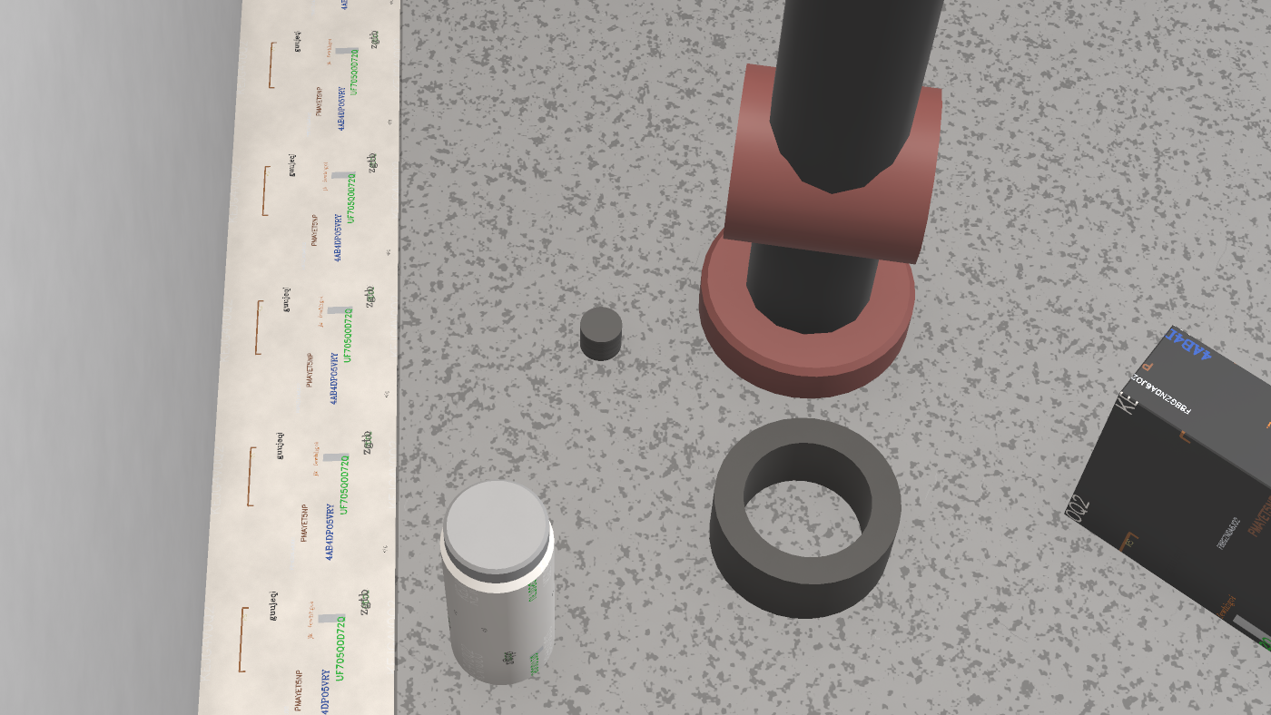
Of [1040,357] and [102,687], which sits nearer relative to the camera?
[1040,357]

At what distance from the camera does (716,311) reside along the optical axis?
1282 mm

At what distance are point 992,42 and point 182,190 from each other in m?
1.016

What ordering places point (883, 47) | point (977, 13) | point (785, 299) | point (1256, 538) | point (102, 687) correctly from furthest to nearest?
point (102, 687)
point (977, 13)
point (785, 299)
point (1256, 538)
point (883, 47)

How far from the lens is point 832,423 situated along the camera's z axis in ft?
4.024

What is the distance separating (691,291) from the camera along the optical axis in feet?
4.366

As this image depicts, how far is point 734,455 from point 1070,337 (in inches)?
10.17

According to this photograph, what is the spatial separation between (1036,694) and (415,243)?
49.2 cm

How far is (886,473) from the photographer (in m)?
1.210

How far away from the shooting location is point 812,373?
49.72 inches

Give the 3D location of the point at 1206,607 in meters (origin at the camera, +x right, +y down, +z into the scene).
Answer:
(0.342, 0.150, 1.220)

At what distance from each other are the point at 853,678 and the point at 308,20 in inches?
66.61

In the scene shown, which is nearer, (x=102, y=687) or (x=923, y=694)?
(x=923, y=694)

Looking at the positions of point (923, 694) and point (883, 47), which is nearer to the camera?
point (883, 47)

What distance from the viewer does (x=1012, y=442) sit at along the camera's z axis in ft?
4.196

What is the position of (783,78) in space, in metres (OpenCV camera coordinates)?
(0.079, -0.149, 1.090)

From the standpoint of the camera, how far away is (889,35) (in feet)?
3.318

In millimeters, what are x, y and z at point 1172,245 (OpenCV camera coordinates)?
(359, -75, 1362)

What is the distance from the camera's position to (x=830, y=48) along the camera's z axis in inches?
40.45

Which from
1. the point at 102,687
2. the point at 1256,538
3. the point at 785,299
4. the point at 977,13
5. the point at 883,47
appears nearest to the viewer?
the point at 883,47

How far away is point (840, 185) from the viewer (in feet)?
3.728

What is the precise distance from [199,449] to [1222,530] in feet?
4.376

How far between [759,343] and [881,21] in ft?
1.035
